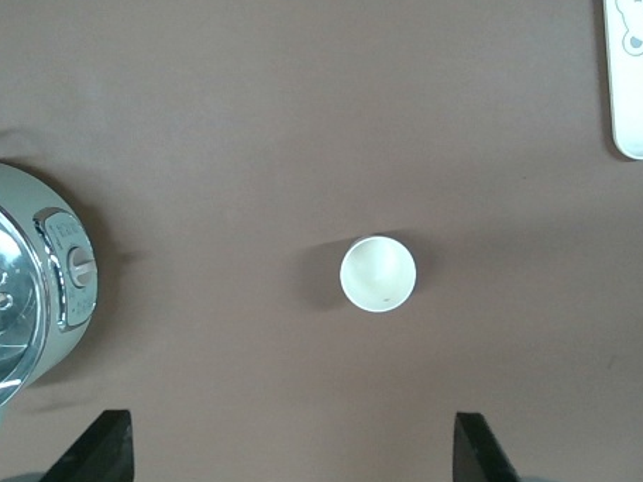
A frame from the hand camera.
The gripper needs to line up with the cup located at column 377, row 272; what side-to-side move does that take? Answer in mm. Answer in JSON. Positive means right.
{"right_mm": 65}

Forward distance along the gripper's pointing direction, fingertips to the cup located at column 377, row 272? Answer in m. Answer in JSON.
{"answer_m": 0.444}

